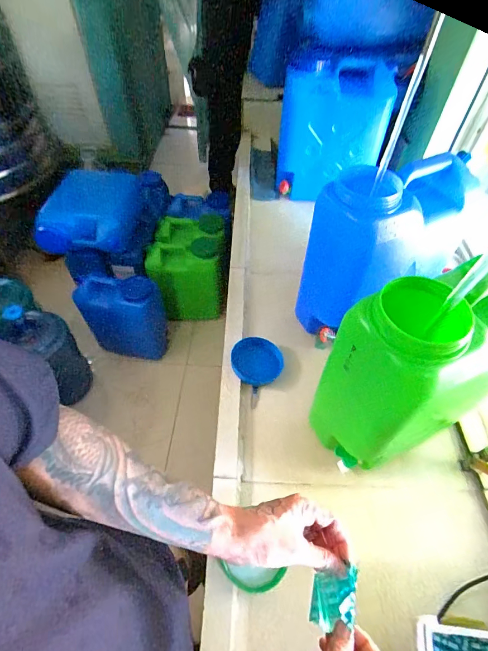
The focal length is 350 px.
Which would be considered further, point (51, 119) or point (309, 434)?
point (51, 119)

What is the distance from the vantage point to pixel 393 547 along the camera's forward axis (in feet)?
2.283

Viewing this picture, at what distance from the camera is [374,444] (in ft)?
1.915

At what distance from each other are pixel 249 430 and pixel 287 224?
72.9 centimetres

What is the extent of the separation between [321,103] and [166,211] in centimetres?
94.8

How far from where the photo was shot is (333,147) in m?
1.269

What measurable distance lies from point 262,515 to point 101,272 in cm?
143.7

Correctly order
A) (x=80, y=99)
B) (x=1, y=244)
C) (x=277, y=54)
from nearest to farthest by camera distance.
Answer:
1. (x=80, y=99)
2. (x=277, y=54)
3. (x=1, y=244)

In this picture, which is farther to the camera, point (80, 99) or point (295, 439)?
point (80, 99)

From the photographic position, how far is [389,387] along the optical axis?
0.480 meters

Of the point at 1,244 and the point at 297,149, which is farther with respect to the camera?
the point at 1,244

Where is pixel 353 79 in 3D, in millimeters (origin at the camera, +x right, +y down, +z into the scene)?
(342, -771, 1111)

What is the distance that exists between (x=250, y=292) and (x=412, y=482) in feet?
2.097

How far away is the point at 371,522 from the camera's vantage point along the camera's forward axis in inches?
28.85

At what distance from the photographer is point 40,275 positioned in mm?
1567

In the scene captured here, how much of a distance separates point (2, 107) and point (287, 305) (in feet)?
4.475

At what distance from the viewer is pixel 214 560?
616 millimetres

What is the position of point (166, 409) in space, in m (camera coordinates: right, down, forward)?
(-0.355, 0.383, 1.616)

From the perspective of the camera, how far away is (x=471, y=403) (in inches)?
24.36

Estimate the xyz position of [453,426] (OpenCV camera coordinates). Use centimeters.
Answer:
(45.3, 21.8, 76.6)

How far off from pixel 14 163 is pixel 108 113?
0.619 metres

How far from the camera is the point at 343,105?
1.166 m

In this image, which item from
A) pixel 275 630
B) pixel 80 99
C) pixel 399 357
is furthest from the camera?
pixel 80 99
